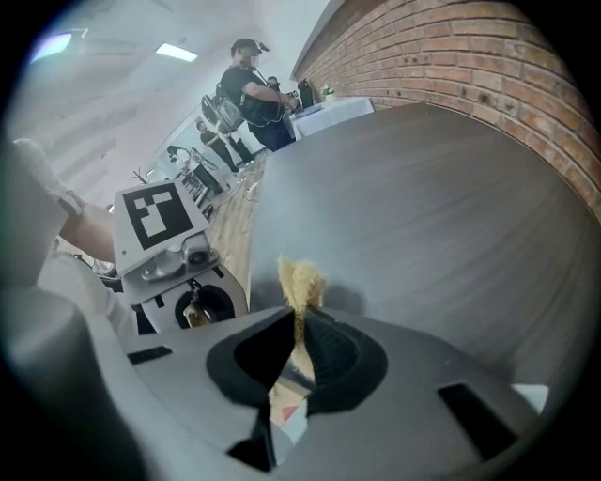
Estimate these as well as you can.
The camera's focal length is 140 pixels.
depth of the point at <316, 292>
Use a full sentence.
The point at <316, 292> lies at roughly 0.109 meters from the camera.
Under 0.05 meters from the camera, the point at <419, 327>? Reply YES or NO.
NO.
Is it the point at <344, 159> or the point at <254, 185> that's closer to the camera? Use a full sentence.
Of the point at <344, 159> and the point at <254, 185>, the lower depth value goes to the point at <344, 159>.
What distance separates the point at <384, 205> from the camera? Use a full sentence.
Seen from the camera, the point at <384, 205> lies at a depth of 0.190 meters.
